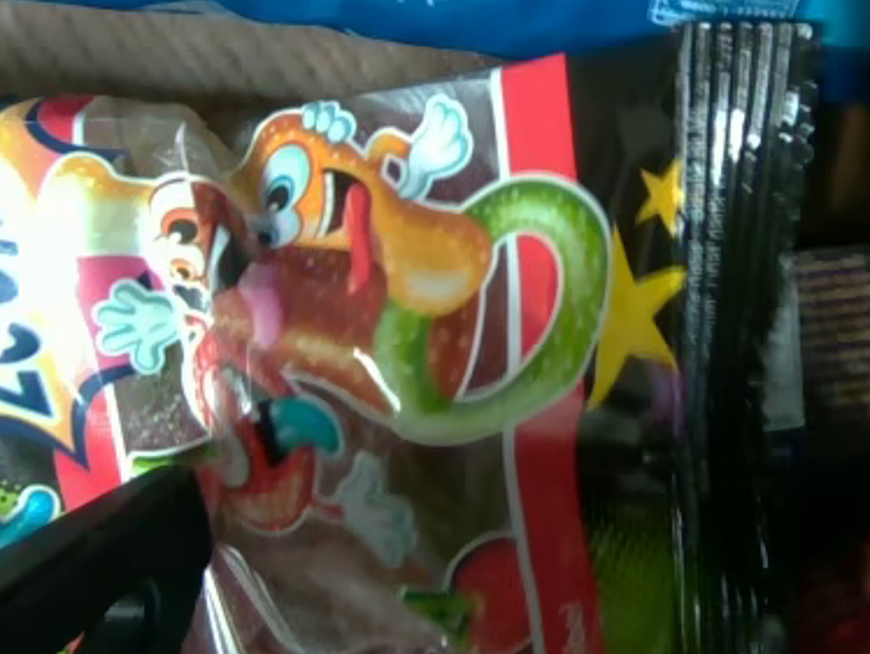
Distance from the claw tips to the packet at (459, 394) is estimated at 2.6 cm.
